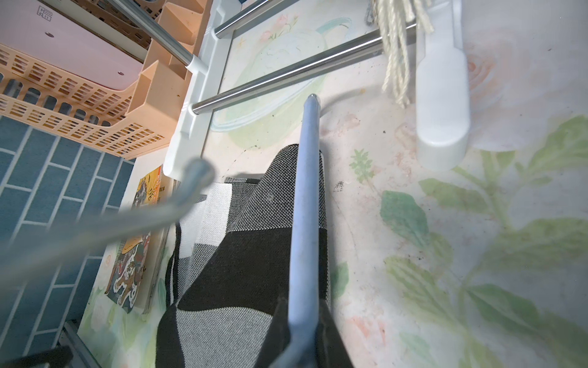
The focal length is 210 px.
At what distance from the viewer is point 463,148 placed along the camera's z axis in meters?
0.148

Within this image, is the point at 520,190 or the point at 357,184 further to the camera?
the point at 357,184

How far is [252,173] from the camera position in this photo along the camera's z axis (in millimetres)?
288

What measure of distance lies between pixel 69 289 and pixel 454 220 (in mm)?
770

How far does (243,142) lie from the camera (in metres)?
0.321

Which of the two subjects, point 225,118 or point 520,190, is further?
point 225,118

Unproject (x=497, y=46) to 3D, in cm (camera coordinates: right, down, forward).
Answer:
(17.1, -11.5, 17.5)

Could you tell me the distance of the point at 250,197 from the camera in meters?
0.235

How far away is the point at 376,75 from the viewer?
22.9cm

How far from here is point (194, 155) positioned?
1.169 ft

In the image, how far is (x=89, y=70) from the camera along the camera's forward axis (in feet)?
1.245

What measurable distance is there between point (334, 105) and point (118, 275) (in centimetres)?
48.9

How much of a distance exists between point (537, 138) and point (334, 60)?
18.2 cm

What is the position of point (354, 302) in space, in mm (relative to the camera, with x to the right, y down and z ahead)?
(50, 89, 176)

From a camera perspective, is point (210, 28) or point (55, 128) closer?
point (210, 28)

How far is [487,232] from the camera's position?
14.6 centimetres

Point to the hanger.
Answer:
(305,207)

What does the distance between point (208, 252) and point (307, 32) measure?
328 mm
